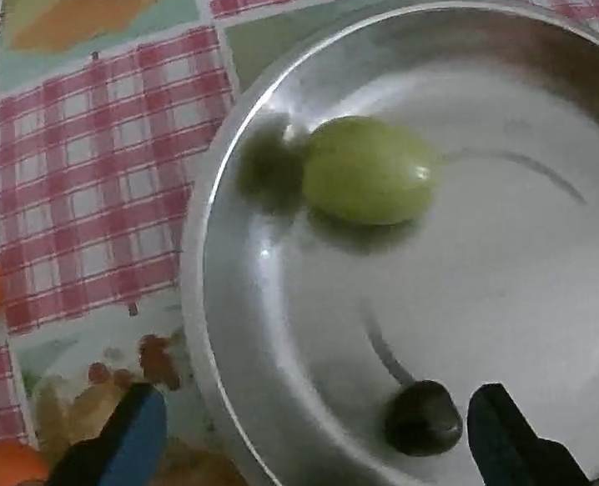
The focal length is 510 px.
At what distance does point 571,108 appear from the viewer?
0.672ft

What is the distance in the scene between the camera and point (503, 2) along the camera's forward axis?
0.630 feet

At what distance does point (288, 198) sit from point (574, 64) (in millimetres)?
142

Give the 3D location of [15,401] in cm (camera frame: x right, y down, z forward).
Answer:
(-12.0, 6.5, 18.4)

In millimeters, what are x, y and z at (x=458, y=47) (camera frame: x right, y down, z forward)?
(68, -85, 203)

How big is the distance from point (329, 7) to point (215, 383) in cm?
17.9

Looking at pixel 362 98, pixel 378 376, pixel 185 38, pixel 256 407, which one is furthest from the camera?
pixel 185 38

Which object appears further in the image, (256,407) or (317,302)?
(317,302)

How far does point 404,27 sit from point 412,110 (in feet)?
0.12

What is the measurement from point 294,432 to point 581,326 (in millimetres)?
122

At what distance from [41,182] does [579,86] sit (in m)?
0.25

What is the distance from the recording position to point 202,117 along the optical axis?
21.6cm

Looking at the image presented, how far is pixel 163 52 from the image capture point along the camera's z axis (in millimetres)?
226

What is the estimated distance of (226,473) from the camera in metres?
0.17

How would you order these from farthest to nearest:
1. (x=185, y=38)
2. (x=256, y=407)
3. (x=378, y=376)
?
(x=185, y=38)
(x=378, y=376)
(x=256, y=407)

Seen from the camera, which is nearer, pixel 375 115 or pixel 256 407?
pixel 256 407

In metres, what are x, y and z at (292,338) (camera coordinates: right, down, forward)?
(-0.003, 0.035, 0.186)

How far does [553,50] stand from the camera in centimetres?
19.6

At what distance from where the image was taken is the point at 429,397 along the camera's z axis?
165mm

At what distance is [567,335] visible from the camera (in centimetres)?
18.4

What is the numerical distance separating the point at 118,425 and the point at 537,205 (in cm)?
18.1

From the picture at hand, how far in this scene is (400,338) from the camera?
0.19 metres

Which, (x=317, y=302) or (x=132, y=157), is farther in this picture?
(x=132, y=157)
